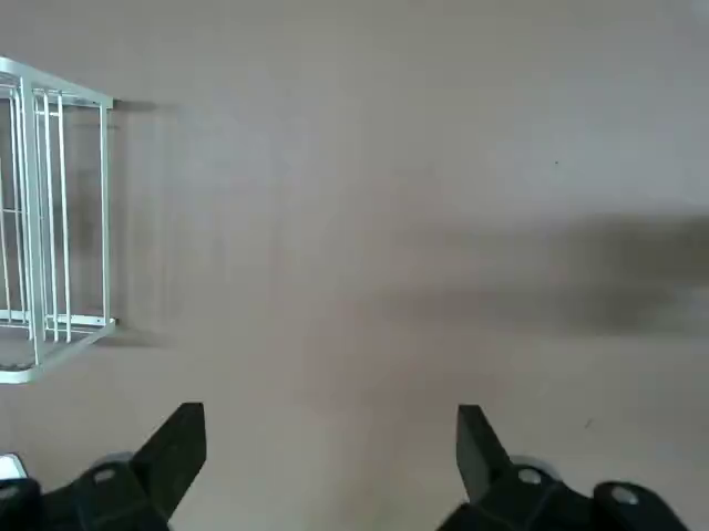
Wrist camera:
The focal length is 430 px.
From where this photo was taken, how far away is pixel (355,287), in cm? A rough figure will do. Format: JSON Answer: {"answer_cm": 61}
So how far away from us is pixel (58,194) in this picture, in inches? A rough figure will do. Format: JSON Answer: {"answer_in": 23}
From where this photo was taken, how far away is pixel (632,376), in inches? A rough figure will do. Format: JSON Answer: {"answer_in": 25}
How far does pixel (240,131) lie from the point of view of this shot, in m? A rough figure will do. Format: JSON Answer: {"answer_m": 0.57}
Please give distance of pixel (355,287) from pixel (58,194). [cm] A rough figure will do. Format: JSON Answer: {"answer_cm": 42}
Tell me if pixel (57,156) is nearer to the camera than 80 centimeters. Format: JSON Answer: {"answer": true}
